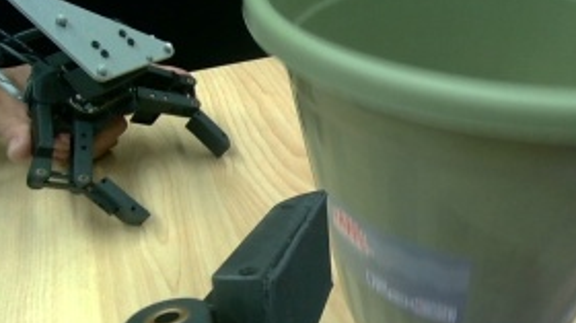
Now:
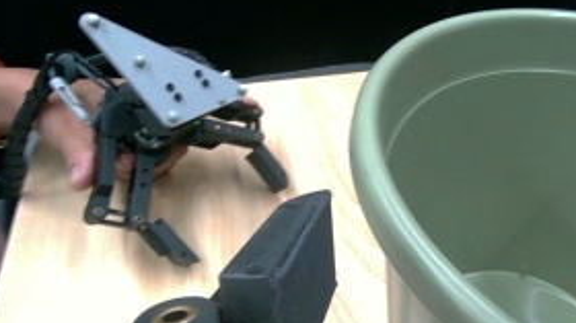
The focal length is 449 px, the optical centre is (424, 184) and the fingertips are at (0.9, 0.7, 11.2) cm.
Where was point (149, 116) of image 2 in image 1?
[78, 73]
